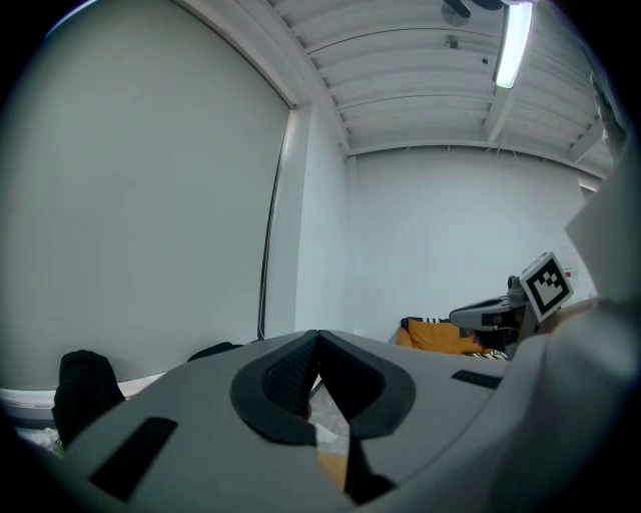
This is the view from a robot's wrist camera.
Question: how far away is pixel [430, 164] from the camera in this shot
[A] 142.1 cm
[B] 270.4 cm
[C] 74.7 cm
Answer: A

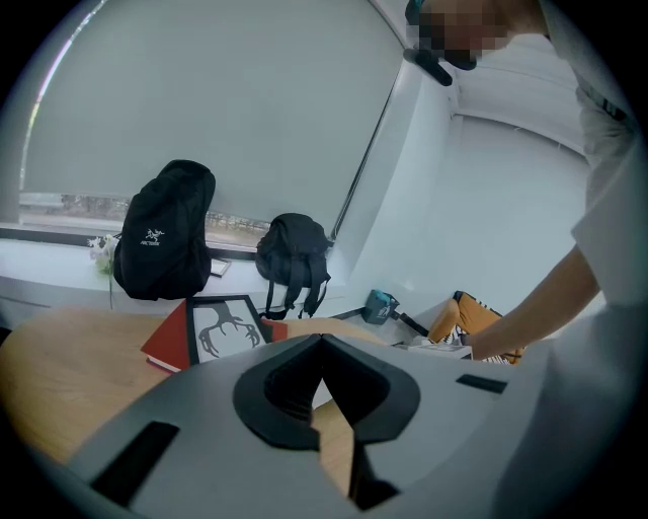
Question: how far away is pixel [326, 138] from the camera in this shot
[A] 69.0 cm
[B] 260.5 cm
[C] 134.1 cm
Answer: A

